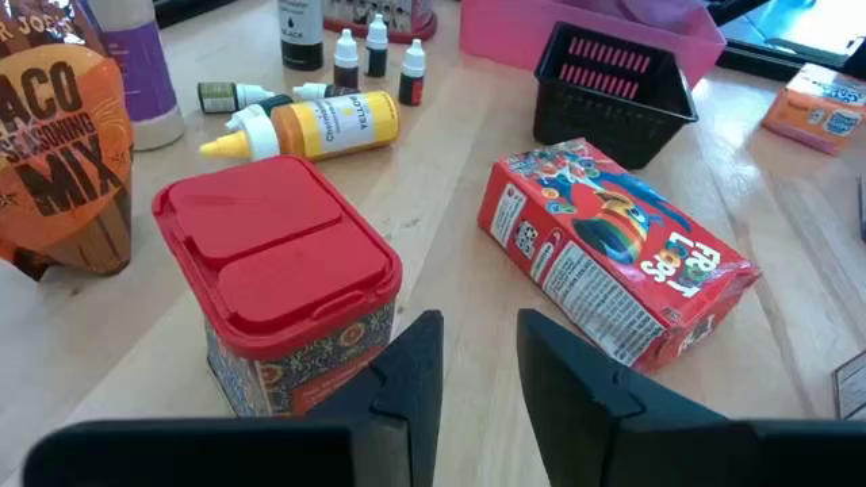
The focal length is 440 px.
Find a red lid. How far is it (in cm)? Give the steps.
Location: (290, 265)
Endpoints: (194, 290), (349, 204)
Span in the image = √((349 − 194)² + (290 − 204)²) = 177 px
Real span ≈ 4.8 cm
Depth = focal length × real span / span in the image = 440 × 4.8 / 177 = 11.9 cm
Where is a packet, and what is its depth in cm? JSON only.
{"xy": [64, 121], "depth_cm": 16.1}
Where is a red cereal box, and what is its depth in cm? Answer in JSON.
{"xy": [644, 279], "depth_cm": 18.5}
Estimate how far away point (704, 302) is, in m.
0.182
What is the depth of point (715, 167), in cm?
35.7
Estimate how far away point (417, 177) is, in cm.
27.9
